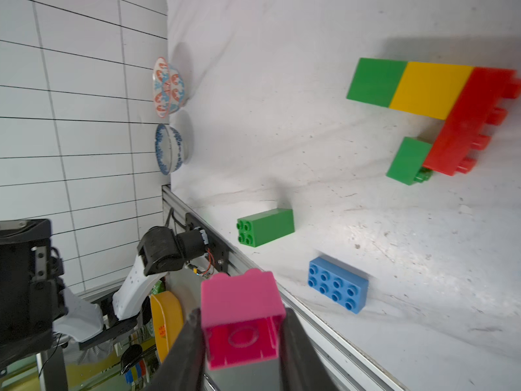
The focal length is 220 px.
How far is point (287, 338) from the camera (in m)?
0.08
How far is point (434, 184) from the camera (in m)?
0.18
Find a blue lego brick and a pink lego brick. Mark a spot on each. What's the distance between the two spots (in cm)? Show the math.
Blue lego brick: at (339, 284), depth ≈ 24.2 cm
Pink lego brick: at (243, 312), depth ≈ 8.3 cm
Offset across the image ≈ 11.8 cm
Depth offset = 24.2 - 8.3 = 15.9 cm
Straight-line distance = sqrt(offset across the image^2 + depth offset^2) = sqrt(11.8^2 + 15.9^2) = 19.8 cm
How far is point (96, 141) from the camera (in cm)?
60.7
